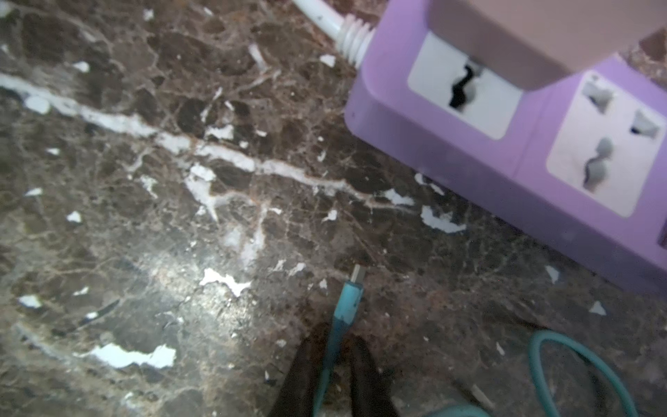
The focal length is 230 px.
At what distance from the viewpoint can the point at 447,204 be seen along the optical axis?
0.102 meters

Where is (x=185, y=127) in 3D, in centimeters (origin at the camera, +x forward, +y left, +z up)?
(9.2, 5.7, 3.2)

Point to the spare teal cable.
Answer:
(347, 301)

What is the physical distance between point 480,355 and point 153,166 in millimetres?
156

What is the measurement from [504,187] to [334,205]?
60mm

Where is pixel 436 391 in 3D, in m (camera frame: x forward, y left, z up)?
(0.102, -0.046, -0.072)

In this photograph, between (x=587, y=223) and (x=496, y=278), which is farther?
(x=496, y=278)

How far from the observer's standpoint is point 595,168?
73 mm

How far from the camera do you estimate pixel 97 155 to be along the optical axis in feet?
0.295

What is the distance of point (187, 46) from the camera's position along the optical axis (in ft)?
0.302

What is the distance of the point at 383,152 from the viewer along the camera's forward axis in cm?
9.9

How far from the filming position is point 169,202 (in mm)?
92

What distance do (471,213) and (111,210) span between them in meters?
0.147

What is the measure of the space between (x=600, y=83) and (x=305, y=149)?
99 mm

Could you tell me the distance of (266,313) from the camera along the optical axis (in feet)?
0.313

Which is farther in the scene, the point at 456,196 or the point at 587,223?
the point at 456,196

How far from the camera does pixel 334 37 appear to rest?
8.6 cm

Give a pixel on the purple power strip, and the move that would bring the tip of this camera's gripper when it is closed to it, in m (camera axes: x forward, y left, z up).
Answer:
(505, 173), offset (-0.023, -0.053, 0.062)
